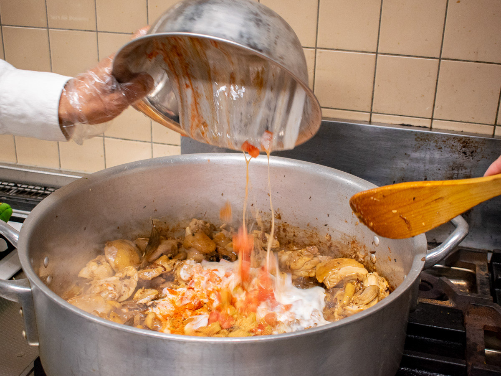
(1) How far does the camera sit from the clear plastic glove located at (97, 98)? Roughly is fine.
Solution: 736 mm
